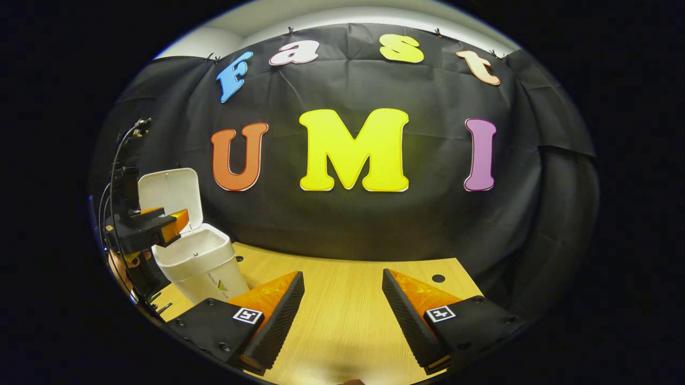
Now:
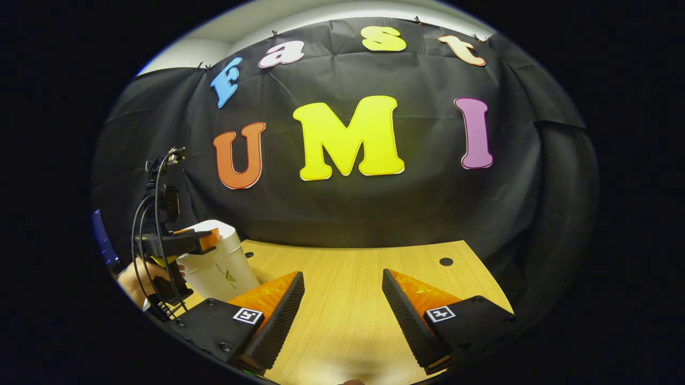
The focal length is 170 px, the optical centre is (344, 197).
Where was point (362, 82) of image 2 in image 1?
[375, 92]
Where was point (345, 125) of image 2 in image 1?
[353, 136]
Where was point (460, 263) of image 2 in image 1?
[451, 280]
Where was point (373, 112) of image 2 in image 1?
[383, 126]
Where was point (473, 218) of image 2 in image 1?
[467, 238]
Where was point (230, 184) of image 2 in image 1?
[224, 185]
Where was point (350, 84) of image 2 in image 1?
[362, 93]
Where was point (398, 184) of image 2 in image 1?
[400, 202]
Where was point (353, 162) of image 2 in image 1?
[357, 176]
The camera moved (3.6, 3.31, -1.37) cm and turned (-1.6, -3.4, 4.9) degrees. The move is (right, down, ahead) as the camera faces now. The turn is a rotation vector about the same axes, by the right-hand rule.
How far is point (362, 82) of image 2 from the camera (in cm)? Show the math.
In image 1: (375, 92)
Lens distortion: too large to triangulate
Depth by eye ≈ 46.5 cm
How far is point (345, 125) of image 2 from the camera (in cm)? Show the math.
In image 1: (353, 136)
Lens distortion: too large to triangulate
Depth by eye ≈ 52.3 cm
